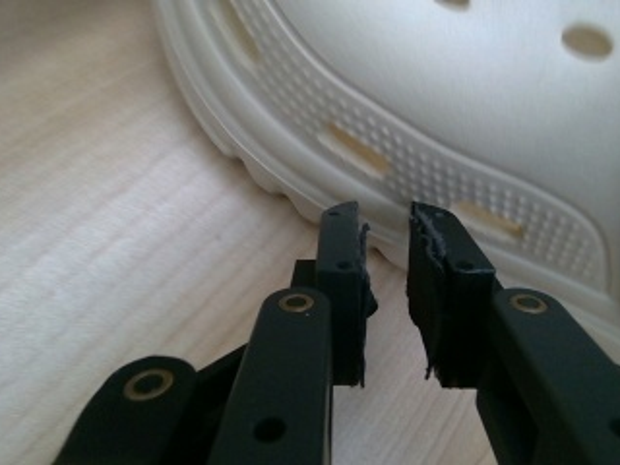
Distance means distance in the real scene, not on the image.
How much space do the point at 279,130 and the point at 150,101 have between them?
46 millimetres

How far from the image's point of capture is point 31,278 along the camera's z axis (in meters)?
0.110

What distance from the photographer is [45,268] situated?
111mm

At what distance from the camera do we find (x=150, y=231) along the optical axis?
0.388 feet

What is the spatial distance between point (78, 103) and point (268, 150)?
57 mm

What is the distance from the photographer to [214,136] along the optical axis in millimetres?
119

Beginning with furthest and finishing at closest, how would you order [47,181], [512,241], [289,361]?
[47,181], [512,241], [289,361]

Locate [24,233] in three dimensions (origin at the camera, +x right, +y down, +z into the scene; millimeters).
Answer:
(-71, 0, 111)

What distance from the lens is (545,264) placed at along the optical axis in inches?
3.62

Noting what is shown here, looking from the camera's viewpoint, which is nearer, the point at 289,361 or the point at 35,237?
the point at 289,361

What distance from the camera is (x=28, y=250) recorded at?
0.363ft

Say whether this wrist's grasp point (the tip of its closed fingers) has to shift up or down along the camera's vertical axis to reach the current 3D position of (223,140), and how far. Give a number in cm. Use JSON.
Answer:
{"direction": "up", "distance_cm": 2.7}

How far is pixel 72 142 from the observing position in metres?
0.118

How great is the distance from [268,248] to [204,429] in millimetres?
67

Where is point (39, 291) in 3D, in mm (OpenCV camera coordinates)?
(-67, 15, 109)

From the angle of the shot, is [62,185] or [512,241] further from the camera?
[62,185]

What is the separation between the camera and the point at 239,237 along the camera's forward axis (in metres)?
0.124

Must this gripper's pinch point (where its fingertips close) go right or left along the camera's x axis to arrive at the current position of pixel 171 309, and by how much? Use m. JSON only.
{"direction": "left", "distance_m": 0.056}

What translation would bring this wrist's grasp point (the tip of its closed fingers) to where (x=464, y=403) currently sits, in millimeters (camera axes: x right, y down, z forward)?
(30, 53, 19)

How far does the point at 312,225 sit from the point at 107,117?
65 millimetres

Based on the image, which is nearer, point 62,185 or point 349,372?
point 349,372

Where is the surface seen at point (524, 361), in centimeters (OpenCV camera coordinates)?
(3.1, 1.8, 5.8)

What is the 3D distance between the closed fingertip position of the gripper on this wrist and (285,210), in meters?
0.030

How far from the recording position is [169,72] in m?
0.128

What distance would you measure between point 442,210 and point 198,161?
0.072 meters

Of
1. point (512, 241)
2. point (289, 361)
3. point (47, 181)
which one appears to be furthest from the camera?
point (47, 181)

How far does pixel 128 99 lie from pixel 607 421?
0.131m
